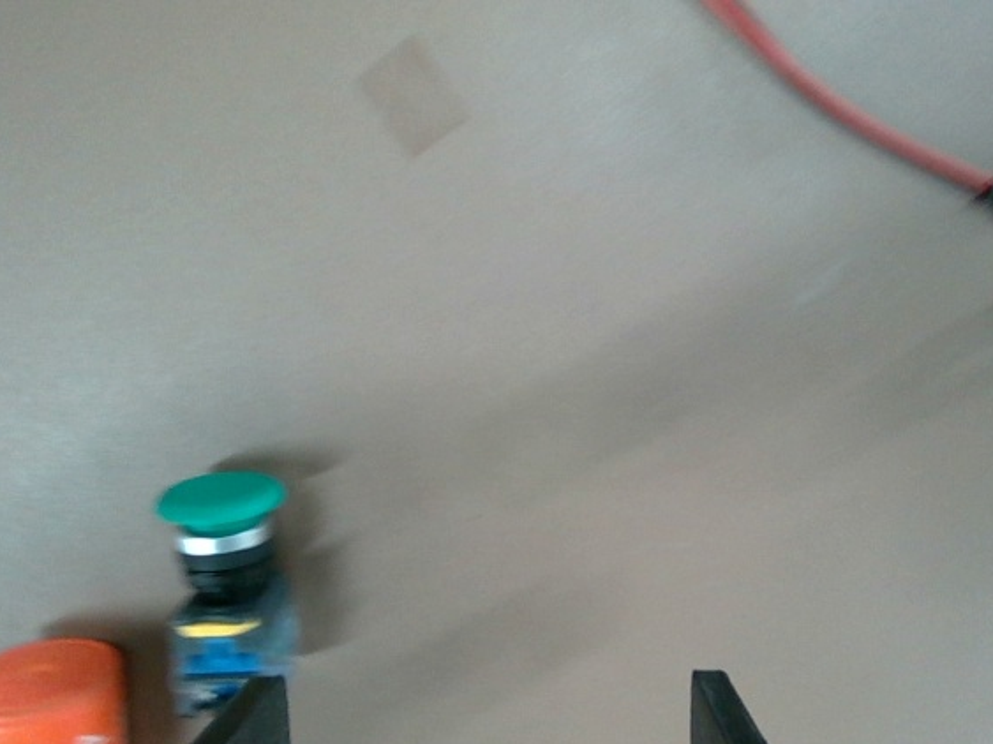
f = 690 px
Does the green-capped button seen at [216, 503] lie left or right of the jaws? Left
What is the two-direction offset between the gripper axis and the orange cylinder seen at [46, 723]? Left 15.0 cm, down 3.9 cm
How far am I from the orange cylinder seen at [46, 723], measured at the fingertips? 16.5 cm
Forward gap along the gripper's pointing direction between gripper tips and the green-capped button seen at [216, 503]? 5.4 cm
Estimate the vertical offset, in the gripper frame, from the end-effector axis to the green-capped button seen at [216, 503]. Up 3.5 cm
